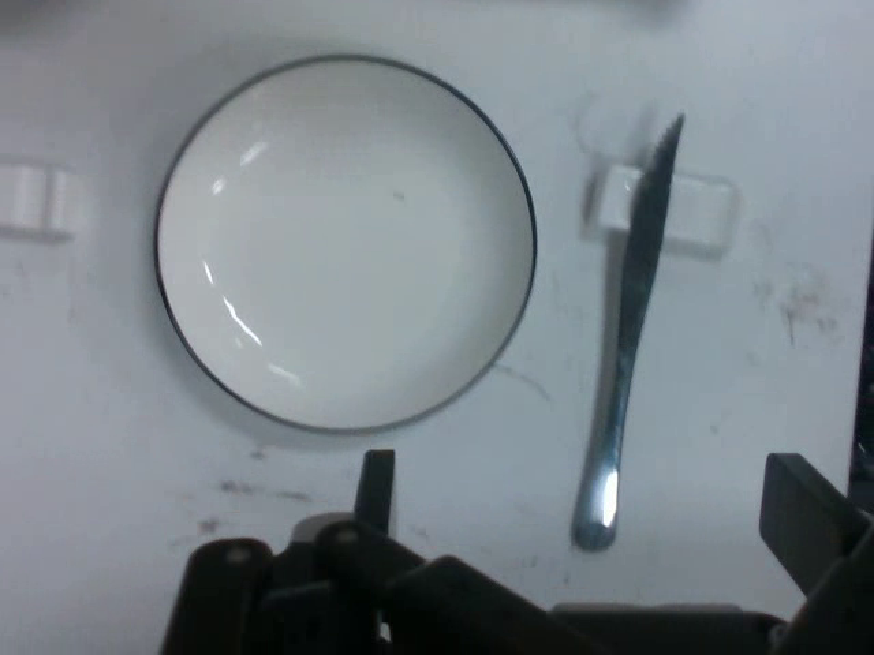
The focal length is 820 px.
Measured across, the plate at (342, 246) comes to 18.3 centimetres.
